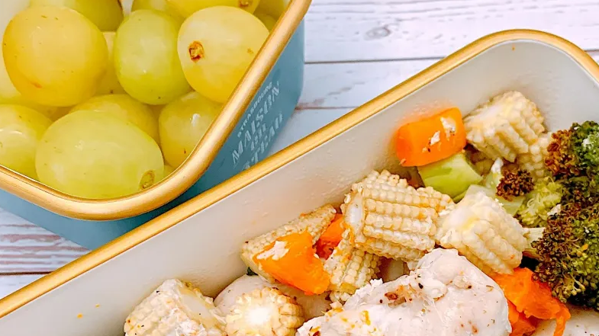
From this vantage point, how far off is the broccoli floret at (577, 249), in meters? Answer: roughly 0.278 m
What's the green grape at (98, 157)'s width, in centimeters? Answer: roughly 2.2 cm
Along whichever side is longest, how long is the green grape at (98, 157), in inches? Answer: roughly 1.2 in
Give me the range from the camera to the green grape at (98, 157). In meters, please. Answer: roughly 0.271 m
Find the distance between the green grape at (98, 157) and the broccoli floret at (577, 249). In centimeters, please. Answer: roughly 12.2 cm
